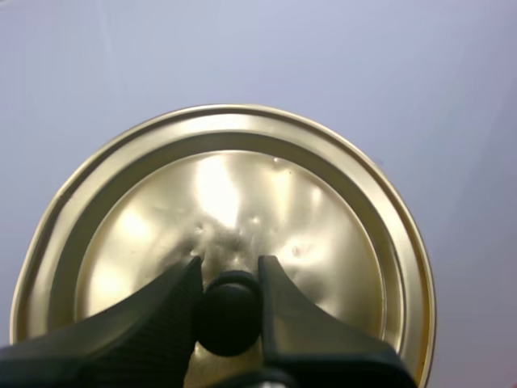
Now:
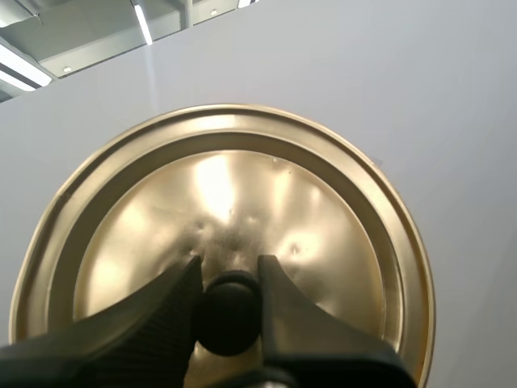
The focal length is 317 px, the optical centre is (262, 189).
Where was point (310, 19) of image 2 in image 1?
out of view
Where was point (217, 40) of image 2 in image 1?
out of view
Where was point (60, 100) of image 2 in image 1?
out of view
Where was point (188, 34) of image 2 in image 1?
out of view
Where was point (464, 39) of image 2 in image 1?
out of view
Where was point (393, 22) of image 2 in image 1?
out of view
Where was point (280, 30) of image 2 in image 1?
out of view
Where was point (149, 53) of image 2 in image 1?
out of view
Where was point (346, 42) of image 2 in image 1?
out of view
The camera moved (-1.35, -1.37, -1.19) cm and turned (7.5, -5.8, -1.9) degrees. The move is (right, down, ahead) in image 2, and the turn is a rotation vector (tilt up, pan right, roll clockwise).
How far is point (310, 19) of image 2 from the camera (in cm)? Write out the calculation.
Same point in image 1: out of view, so can't triangulate
Depth by eye ~ 32.6 cm
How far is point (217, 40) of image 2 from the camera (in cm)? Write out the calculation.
Same point in image 1: out of view, so can't triangulate
Depth by eye ~ 31.6 cm
